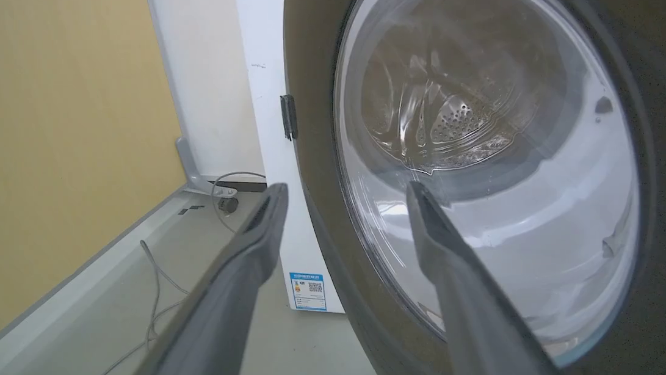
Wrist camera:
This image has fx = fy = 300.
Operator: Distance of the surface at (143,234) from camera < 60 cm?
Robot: no
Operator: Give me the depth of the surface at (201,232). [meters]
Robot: The surface at (201,232) sits about 1.025 m away.
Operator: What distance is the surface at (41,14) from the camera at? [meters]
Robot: Close to 0.638 m.
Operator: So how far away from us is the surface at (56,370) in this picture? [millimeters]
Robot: Roughly 640 mm from the viewpoint.
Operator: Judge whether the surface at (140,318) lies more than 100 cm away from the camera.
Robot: no
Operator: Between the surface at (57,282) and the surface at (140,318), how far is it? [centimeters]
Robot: It's about 22.6 cm.
